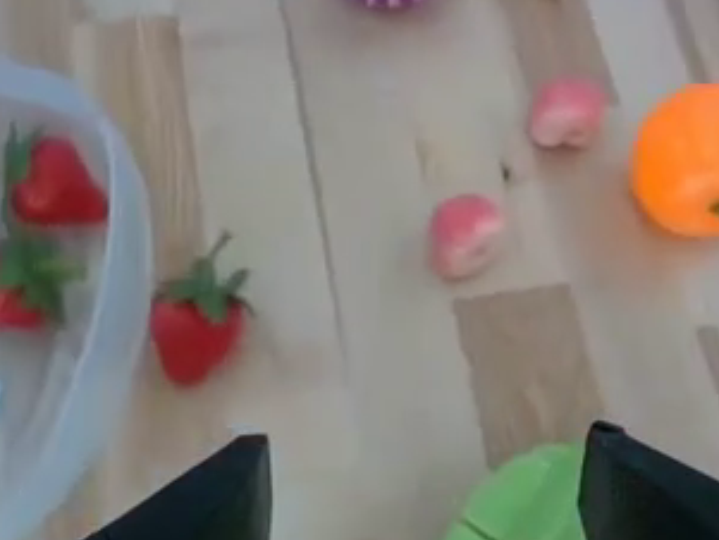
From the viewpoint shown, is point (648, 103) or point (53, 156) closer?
point (53, 156)

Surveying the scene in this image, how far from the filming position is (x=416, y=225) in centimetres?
30.4

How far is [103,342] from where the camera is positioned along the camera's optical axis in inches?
9.08

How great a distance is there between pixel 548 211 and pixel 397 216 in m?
0.060

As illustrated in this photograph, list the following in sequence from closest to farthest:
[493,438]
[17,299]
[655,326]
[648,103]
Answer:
[17,299] → [493,438] → [655,326] → [648,103]

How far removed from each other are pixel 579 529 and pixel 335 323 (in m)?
0.111

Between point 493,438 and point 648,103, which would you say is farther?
point 648,103

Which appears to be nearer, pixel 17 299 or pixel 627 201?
pixel 17 299

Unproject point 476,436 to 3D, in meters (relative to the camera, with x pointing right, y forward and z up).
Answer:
(0.042, 0.273, -0.059)

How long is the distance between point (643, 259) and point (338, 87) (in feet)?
0.462

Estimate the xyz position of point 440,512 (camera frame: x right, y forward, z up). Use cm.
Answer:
(2.8, 26.2, -8.4)

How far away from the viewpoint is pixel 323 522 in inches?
10.17

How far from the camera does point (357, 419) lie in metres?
0.273

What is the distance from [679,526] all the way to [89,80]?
11.81 inches

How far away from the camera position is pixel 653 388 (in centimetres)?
28.4

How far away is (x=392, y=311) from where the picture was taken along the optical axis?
28.9 cm

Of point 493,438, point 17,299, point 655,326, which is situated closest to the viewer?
point 17,299

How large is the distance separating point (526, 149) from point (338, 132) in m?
0.077

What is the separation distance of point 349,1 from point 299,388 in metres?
0.173

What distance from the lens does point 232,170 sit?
30.8 centimetres

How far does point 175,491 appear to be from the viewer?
8.4 centimetres

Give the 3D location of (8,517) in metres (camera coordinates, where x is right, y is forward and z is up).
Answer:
(-0.098, 0.210, -0.069)

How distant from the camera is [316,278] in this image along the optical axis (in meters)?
0.292
